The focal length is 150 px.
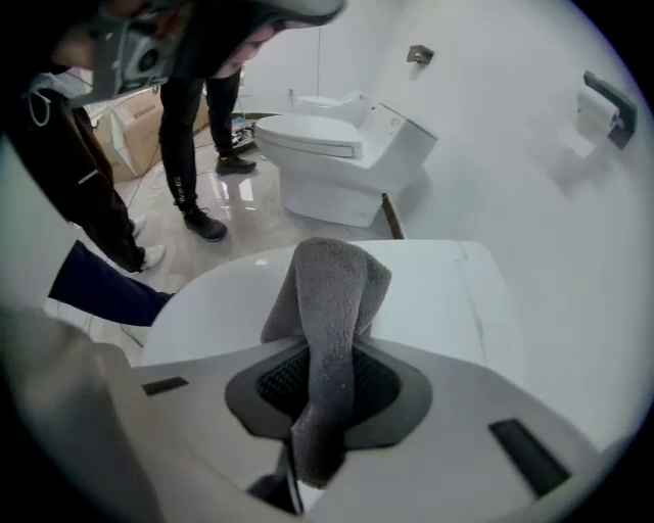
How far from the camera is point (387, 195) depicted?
101.9cm

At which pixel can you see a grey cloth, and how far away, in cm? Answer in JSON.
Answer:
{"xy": [332, 290], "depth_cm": 9.8}

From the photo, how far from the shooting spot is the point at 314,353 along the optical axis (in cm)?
8.3

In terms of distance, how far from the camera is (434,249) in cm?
25.2

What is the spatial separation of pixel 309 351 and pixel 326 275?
0.049m

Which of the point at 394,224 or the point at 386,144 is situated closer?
the point at 386,144

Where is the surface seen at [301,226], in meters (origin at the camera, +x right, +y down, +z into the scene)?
(-0.150, -0.188, 0.816)

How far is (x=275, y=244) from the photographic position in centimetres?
73.2

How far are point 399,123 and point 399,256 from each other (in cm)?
54.6

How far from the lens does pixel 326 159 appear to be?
0.527 metres

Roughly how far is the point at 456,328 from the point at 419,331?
79mm

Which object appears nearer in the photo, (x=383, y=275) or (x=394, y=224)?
(x=383, y=275)

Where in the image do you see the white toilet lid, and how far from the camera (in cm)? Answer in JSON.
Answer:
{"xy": [440, 296], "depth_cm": 20.9}

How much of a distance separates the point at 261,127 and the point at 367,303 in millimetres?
685

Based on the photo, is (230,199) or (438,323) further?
(230,199)

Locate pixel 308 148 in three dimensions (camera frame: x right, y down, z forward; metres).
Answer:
(-0.078, -0.404, 0.482)

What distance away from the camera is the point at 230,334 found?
5.24 inches

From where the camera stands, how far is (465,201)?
470mm

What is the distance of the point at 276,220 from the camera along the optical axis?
79.9cm
